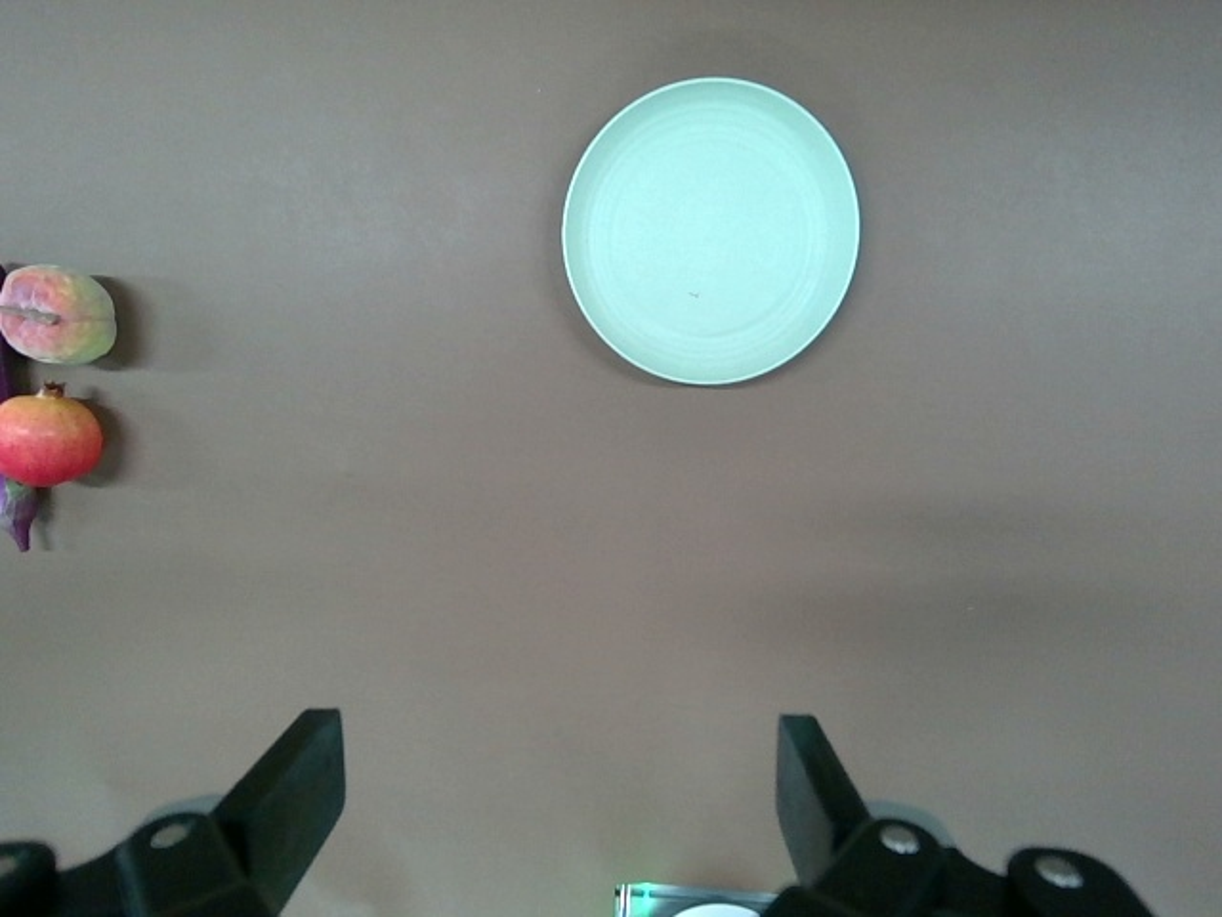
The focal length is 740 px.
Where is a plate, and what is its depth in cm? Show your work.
Position in the image: (711, 234)
Endpoints: (710, 79), (710, 383)
Span in the image = 383 - 79 = 304 px
True span ≈ 22.7 cm
Depth = focal length * true span / span in the image = 740 * 22.7 / 304 = 55.3 cm
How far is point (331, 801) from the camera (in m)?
0.145
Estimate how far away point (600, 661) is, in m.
0.663
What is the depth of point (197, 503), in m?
0.655
